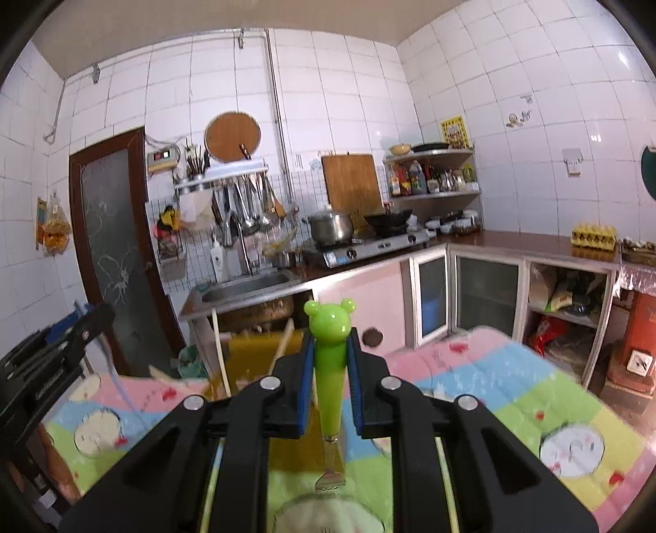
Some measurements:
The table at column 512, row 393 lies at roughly twenty-six centimetres from the camera.
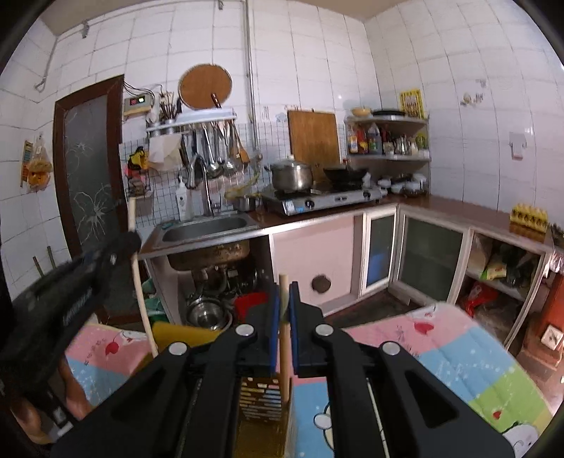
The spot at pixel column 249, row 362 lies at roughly six centimetres from the camera.
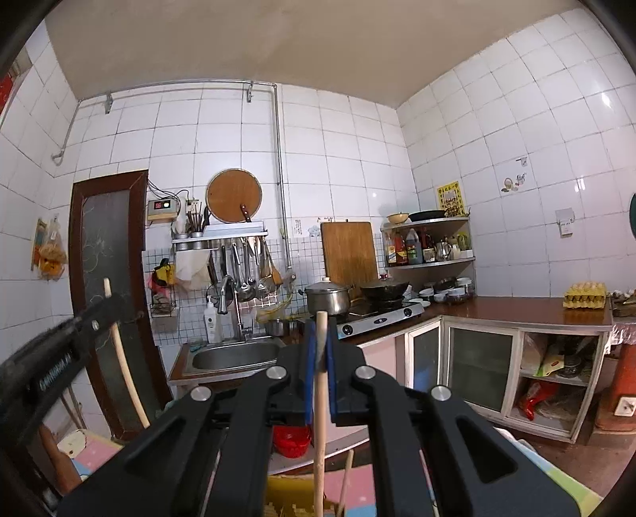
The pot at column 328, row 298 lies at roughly one hundred twenty-nine centimetres from the camera.
